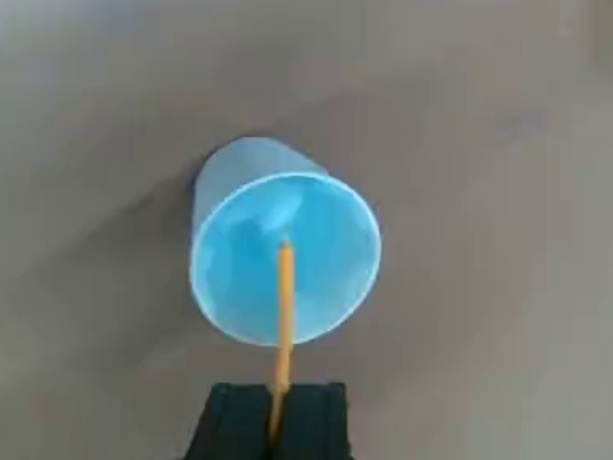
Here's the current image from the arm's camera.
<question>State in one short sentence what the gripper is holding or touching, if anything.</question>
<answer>The gripper is holding a thin orange stick.</answer>
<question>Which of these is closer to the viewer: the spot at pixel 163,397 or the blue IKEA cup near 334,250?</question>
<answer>blue IKEA cup near 334,250</answer>
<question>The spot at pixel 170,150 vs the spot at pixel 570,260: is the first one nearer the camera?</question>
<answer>Yes.</answer>
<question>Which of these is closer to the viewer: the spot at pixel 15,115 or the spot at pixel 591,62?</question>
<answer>spot at pixel 15,115</answer>
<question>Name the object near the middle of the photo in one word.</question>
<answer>Cup</answer>
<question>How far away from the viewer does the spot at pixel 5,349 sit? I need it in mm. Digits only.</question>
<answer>312</answer>
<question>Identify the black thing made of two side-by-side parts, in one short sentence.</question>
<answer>It is the pair of jaws of the gripper.</answer>
